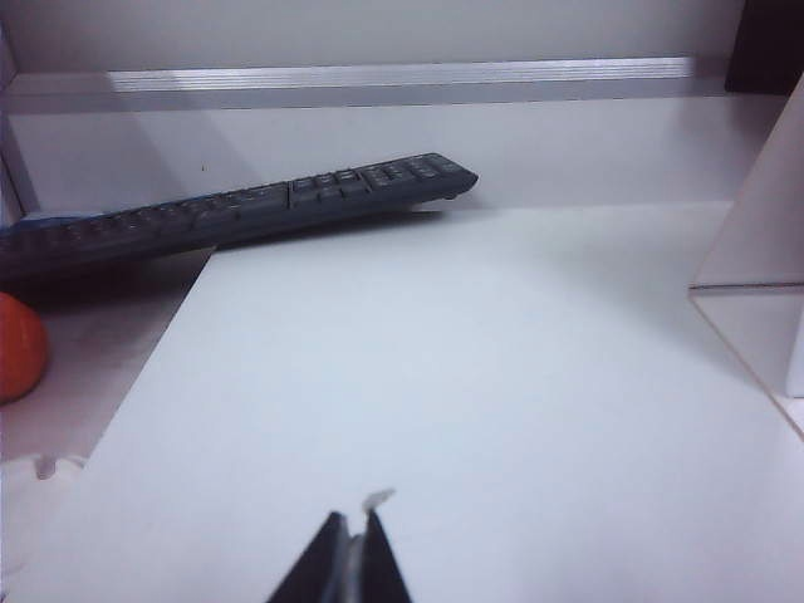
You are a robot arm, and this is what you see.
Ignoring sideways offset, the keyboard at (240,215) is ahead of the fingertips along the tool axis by 0.34 meters.
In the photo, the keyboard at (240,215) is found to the left of the gripper.
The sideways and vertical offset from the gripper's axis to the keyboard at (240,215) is 0.12 meters left and 0.07 meters down.
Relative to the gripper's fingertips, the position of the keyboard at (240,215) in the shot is higher.
